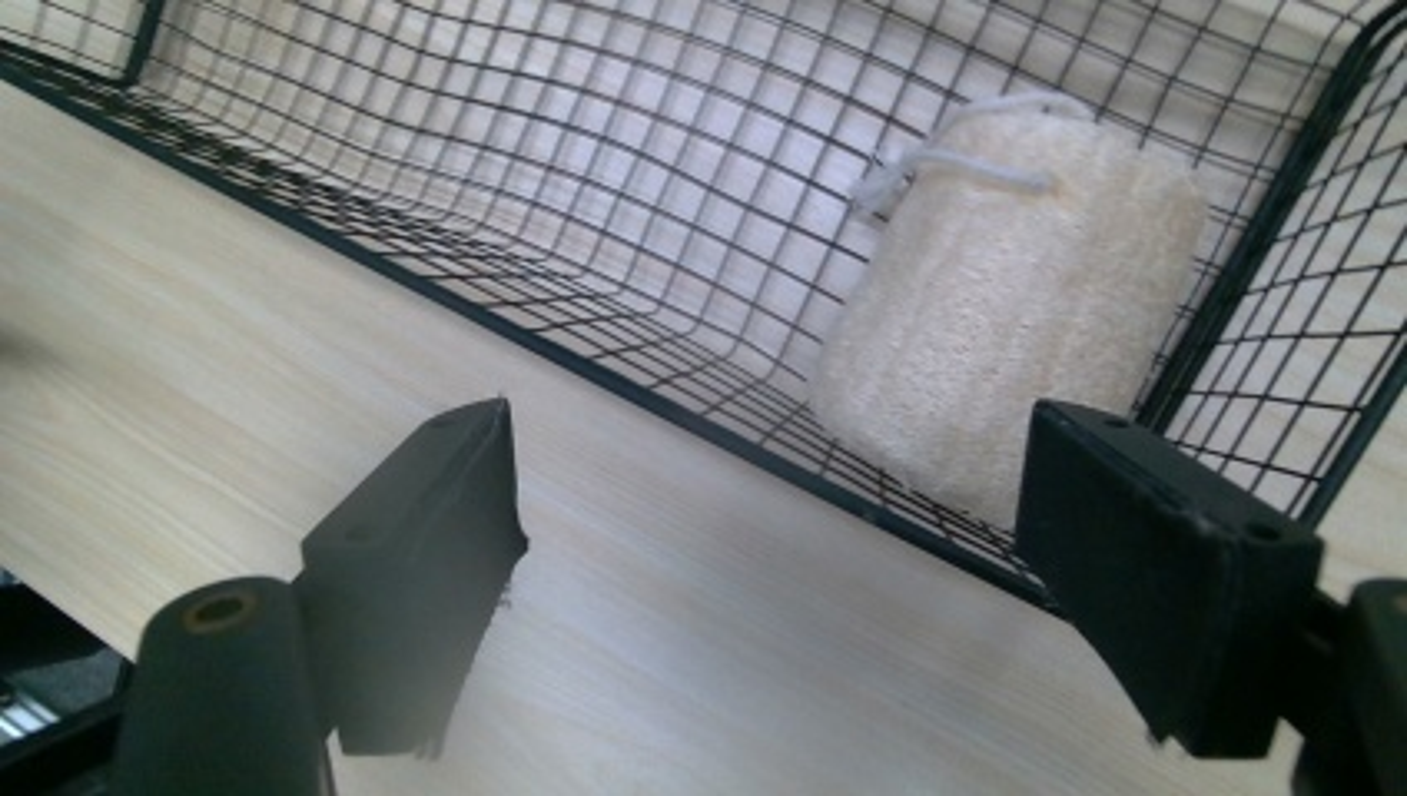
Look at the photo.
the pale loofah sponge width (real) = 5.7 centimetres.
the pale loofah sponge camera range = 13.5 centimetres.
